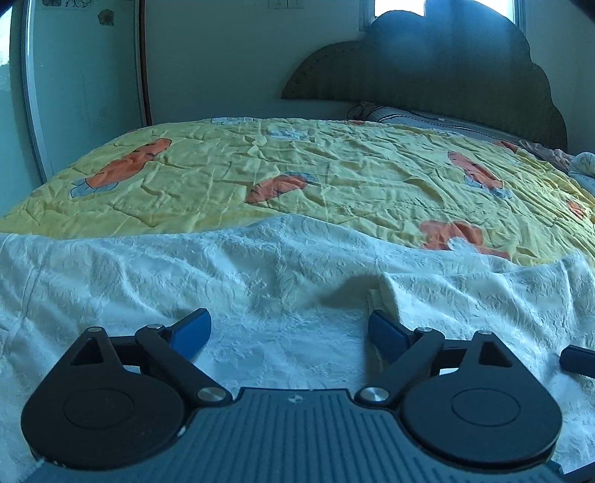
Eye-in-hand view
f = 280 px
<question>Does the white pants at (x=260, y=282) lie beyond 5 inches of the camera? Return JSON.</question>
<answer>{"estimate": true}</answer>
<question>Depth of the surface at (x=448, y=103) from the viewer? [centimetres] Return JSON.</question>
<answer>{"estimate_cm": 117.6}</answer>
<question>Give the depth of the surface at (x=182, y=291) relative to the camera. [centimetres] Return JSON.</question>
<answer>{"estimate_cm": 14.7}</answer>
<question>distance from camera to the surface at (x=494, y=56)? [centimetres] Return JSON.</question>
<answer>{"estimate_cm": 96.5}</answer>
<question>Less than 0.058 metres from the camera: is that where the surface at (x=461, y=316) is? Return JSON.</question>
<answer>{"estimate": false}</answer>
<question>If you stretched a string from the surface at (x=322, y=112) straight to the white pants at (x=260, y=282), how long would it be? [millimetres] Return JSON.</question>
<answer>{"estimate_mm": 1315}</answer>
